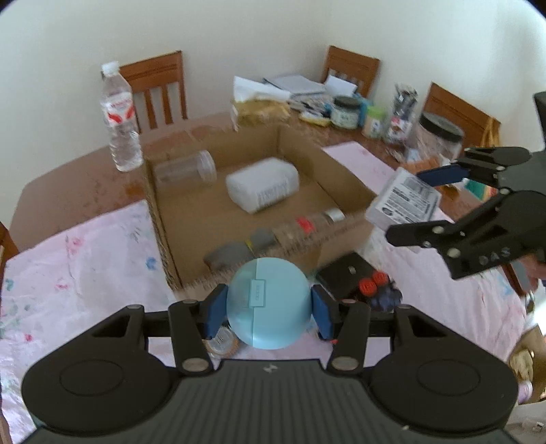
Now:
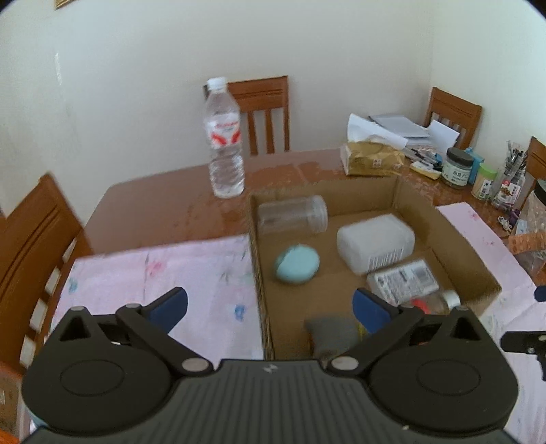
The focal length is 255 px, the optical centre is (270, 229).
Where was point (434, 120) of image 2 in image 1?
[331, 75]
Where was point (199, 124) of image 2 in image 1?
[98, 108]
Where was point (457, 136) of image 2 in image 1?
[354, 89]
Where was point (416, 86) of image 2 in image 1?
[313, 46]
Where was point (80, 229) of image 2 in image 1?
[5, 231]
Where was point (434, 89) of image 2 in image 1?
[331, 47]
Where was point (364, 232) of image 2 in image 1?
[247, 173]
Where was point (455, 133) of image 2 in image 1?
[352, 86]
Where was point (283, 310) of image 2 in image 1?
[186, 251]
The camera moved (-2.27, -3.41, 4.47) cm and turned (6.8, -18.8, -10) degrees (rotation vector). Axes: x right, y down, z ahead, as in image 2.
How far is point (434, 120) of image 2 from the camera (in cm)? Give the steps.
Same point in image 1: (331, 75)
Lens distortion: too large to triangulate
Depth by eye ≈ 114.3 cm
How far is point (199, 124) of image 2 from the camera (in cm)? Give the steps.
Same point in image 1: (98, 108)
Lens distortion: too large to triangulate
Depth by eye ≈ 112.2 cm
